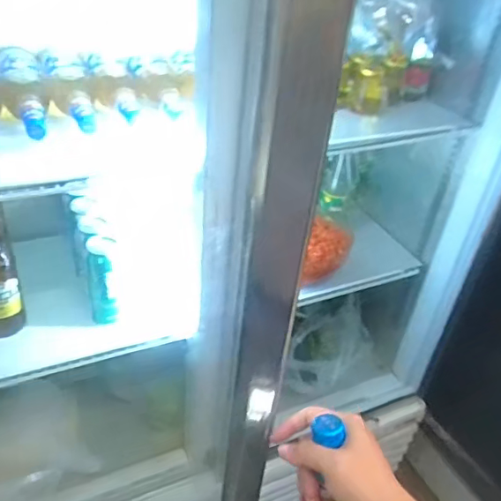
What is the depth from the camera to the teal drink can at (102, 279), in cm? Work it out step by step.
Opposite edges: (98, 235), (104, 324)
Actual size across the view ~ 16.3 cm
Size in the image = sqrt((104 - 98)**2 + (324 - 235)**2) = 89 px
Focal length ~ 530 px
Distance from the camera = focal length * actual size / size in the image = 530 * 16.3 / 89 = 97.1 cm
